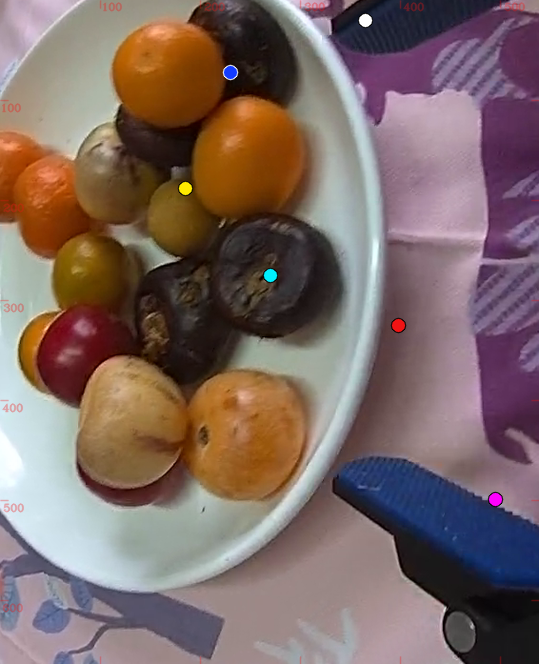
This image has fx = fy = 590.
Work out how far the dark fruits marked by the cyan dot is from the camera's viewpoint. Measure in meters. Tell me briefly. The dark fruits marked by the cyan dot sits about 0.174 m away.
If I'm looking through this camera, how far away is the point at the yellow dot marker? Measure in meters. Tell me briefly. 0.198 m or so.
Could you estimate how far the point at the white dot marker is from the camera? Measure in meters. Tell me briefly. It's roughly 0.096 m from the lens.
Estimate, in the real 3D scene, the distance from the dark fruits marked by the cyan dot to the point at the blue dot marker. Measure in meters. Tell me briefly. Approximately 0.069 m.
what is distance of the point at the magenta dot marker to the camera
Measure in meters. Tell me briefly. Somewhere near 0.166 m.
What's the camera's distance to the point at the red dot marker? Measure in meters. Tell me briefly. Depth: 0.186 m.
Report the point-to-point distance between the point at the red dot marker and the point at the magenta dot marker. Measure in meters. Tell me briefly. 0.064 m
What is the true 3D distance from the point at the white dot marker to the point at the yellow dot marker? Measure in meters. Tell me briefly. approx 0.113 m
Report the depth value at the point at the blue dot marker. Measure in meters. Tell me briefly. 0.179 m, roughly.
